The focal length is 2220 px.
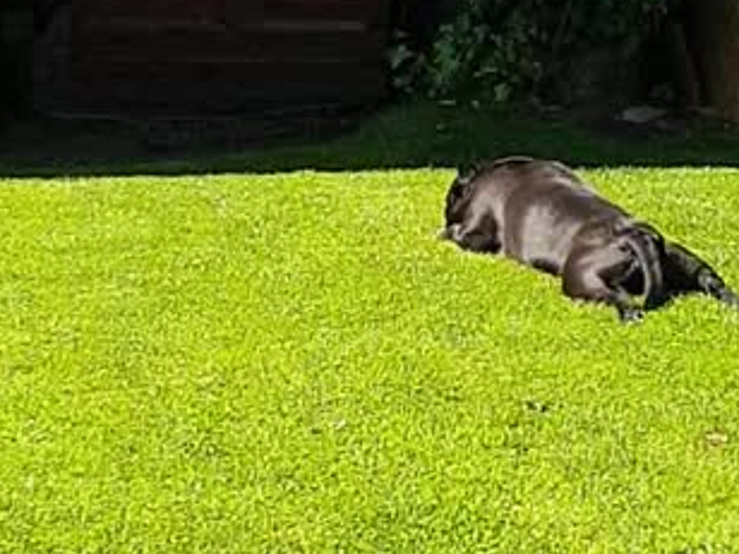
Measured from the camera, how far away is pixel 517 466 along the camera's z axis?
160 inches

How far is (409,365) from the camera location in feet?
15.4

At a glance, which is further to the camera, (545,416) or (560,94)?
(560,94)

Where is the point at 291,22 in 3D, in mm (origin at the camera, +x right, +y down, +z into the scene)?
(-317, -1037, 9057)

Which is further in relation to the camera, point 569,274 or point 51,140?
point 51,140

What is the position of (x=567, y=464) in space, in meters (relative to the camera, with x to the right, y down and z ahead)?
(0.36, 0.35, 4.08)

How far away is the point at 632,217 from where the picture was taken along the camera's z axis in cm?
588

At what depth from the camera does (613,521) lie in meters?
3.80

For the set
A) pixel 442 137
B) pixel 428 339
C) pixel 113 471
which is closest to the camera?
pixel 113 471

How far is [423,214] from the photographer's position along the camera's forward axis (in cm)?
643

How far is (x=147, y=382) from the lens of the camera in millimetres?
4571

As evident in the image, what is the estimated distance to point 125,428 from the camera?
14.0 ft

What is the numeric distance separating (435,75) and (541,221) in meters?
2.97

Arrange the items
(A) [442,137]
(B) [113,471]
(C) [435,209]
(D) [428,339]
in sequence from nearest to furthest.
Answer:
1. (B) [113,471]
2. (D) [428,339]
3. (C) [435,209]
4. (A) [442,137]

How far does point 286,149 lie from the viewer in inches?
313

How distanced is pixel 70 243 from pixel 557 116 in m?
2.87

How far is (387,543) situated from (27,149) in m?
4.88

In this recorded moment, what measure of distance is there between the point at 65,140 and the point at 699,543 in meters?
5.19

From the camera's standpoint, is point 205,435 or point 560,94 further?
point 560,94

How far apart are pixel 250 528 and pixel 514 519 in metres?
0.45

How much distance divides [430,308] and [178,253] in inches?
34.0

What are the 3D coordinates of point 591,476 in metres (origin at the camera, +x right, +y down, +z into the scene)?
(0.40, 0.36, 4.02)

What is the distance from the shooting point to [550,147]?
764 cm
